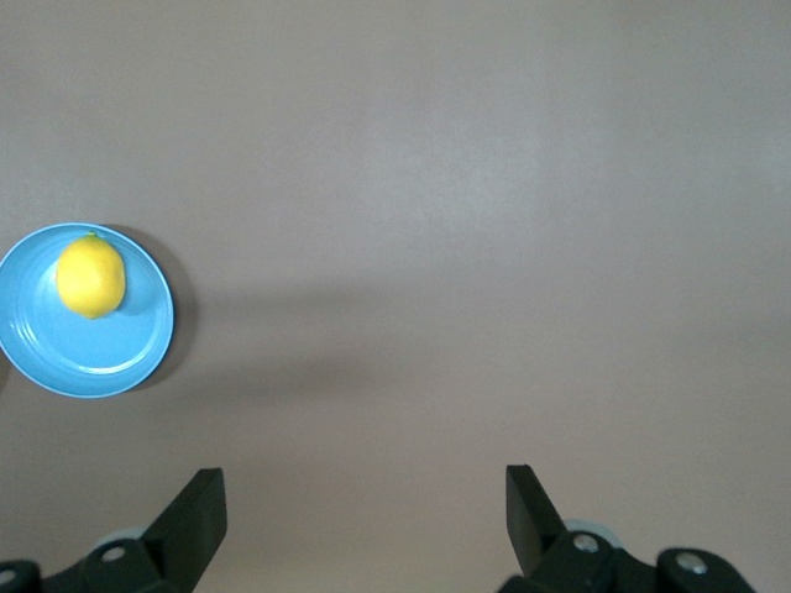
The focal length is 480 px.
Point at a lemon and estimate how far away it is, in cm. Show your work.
Pixel: (89, 272)
Edges: (73, 242), (108, 313)
Apparent size = √((108 − 73)² + (313 − 242)²) = 79 px
Real size ≈ 8.1 cm
Depth = focal length × real size ÷ apparent size = 480 × 8.1 ÷ 79 = 49.2 cm
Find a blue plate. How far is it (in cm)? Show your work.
Pixel: (78, 357)
Edges: (87, 224), (87, 397)
Apparent size = 397 − 224 = 173 px
Real size ≈ 19.8 cm
Depth = focal length × real size ÷ apparent size = 480 × 19.8 ÷ 173 = 54.9 cm
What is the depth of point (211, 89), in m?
0.525
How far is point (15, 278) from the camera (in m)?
0.529
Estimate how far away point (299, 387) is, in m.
0.576
